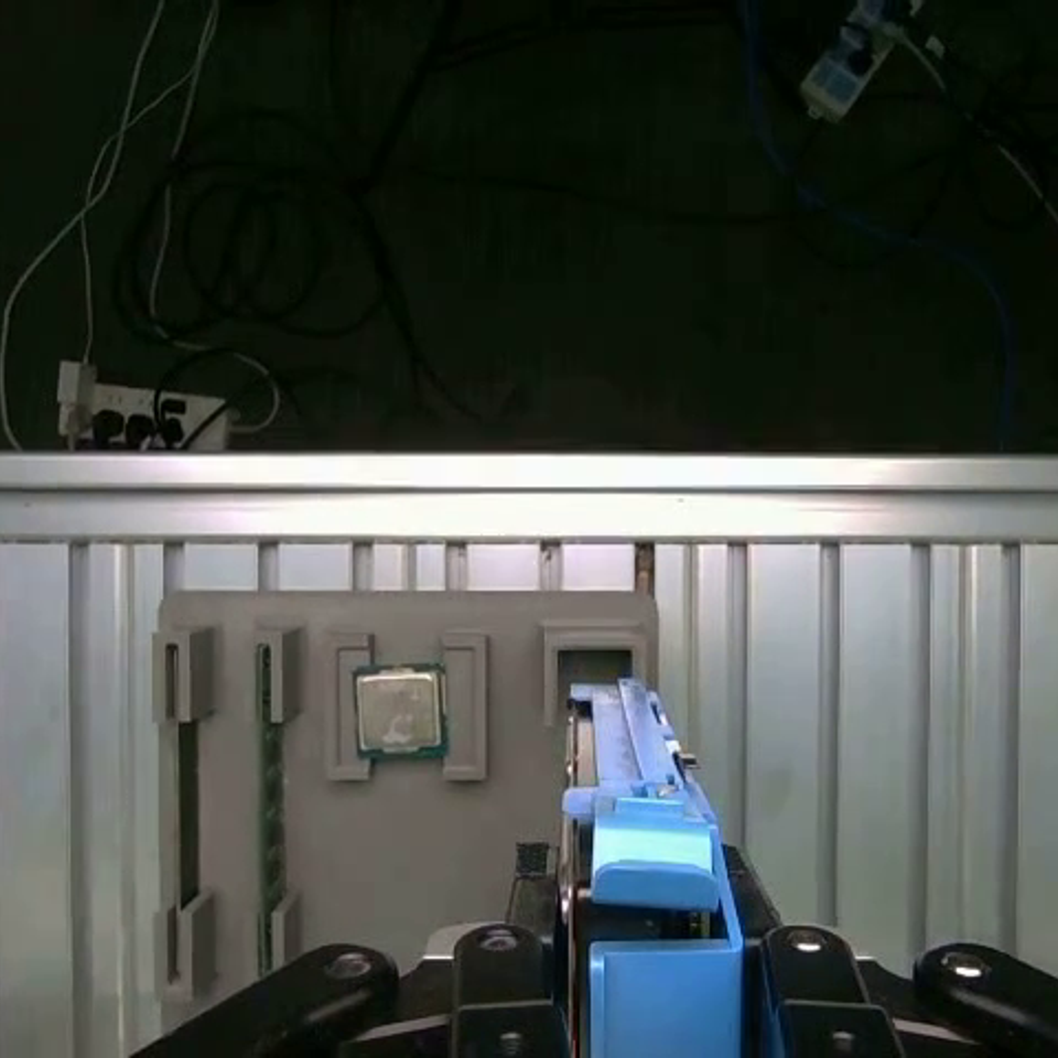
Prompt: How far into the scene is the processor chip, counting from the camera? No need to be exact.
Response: Depth: 349 mm.

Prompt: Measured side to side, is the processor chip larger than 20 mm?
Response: yes

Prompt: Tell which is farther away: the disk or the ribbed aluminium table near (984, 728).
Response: The farther one is the ribbed aluminium table.

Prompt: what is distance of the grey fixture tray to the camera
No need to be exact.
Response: The depth is 362 mm.

